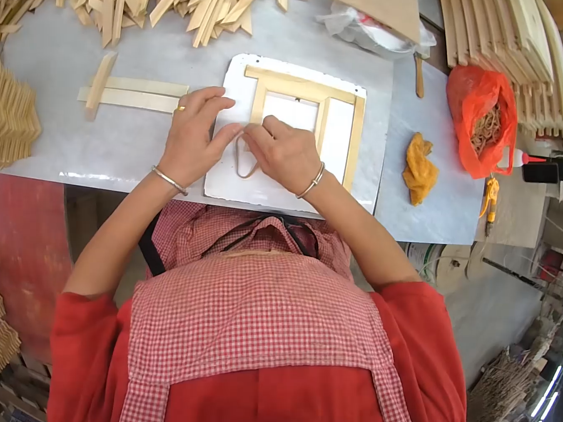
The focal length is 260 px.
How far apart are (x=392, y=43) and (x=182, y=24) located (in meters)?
0.34

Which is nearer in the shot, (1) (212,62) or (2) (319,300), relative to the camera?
(2) (319,300)

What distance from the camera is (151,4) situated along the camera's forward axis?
0.845 feet

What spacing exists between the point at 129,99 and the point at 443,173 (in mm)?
630

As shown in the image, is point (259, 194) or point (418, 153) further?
point (418, 153)

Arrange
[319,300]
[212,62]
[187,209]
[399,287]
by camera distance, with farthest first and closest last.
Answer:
1. [187,209]
2. [212,62]
3. [399,287]
4. [319,300]

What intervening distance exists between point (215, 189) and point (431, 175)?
390 mm

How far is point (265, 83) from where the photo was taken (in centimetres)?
34.0

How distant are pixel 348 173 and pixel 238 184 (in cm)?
17.9

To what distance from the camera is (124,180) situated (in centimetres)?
32.6

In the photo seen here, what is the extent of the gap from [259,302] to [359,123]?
0.33 metres

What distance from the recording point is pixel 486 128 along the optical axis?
451 millimetres

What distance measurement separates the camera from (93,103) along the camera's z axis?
0.27 metres

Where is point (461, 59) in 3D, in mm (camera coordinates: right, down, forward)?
(409, -328, 386)

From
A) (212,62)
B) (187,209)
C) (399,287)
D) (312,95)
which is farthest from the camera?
(187,209)

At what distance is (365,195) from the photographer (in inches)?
16.94

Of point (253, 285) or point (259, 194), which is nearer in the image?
point (253, 285)

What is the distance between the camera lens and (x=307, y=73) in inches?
13.95

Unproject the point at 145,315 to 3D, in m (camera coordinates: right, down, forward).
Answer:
(-0.117, 0.093, 0.187)

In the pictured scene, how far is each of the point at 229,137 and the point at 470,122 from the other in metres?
0.48

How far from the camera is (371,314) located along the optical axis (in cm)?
23.5

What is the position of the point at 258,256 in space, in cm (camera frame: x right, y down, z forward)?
(-2.3, 4.6, 25.5)

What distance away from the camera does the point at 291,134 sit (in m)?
0.29
